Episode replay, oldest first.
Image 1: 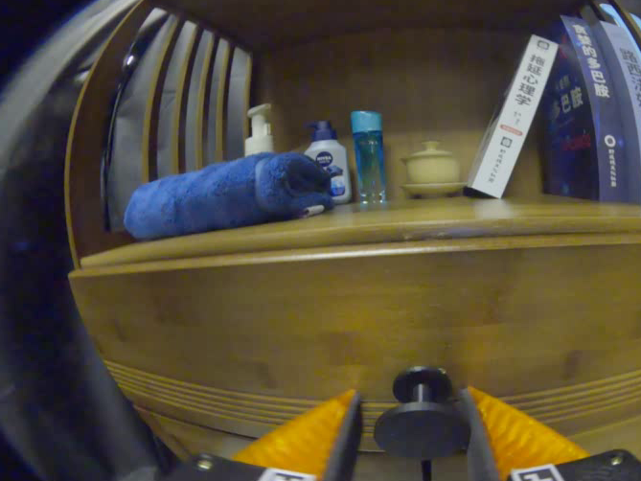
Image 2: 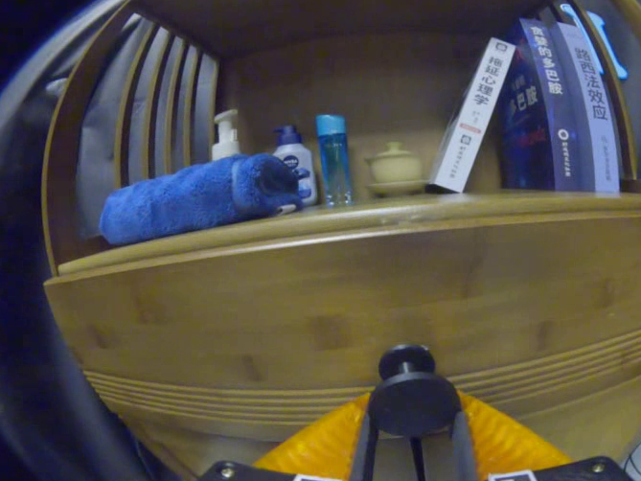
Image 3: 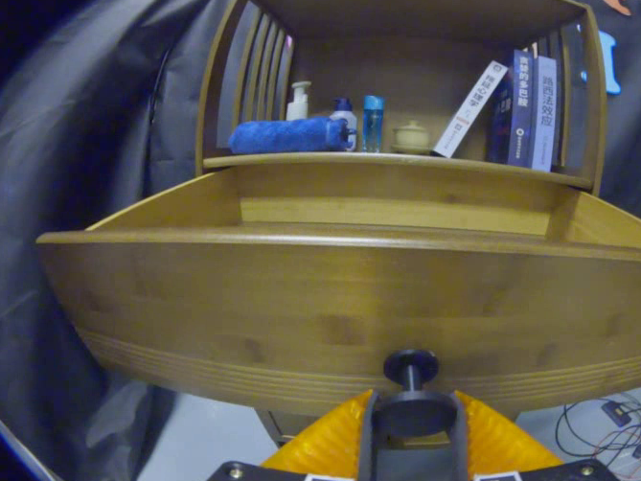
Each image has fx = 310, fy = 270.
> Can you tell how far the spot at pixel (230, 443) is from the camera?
60.3 cm
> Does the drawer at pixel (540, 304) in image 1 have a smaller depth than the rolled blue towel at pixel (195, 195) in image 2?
Yep
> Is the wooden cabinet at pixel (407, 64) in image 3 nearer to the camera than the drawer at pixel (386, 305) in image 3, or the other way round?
The drawer
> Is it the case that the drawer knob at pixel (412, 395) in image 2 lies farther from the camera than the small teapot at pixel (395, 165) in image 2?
Nope
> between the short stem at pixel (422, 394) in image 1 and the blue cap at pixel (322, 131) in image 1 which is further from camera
The blue cap
